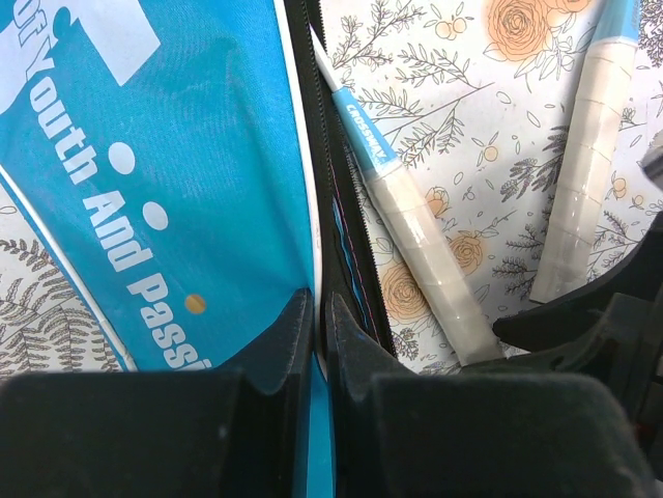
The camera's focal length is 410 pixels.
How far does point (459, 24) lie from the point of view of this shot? It's 23.1 centimetres away.
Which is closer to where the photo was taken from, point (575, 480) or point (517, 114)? That's point (575, 480).
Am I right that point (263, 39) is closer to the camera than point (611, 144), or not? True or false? true
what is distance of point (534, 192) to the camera It's roughly 25.9 centimetres from the lens.
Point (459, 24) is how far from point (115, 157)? roughly 19.9 centimetres
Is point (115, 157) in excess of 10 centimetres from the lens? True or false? true
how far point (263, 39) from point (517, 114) I get 17.9 centimetres.
